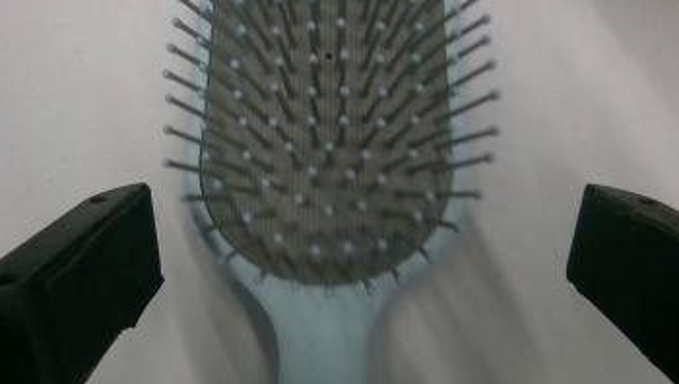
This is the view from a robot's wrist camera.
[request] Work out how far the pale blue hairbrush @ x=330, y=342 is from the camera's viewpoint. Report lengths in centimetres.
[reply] Approx. 9.5 cm.
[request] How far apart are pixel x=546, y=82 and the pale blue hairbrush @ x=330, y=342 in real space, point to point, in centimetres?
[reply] Approx. 9.8 cm.
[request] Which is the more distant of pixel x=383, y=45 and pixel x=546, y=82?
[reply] Pixel x=546, y=82.
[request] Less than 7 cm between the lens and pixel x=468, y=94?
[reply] No.
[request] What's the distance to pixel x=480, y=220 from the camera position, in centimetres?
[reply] Approx. 12.0 cm.
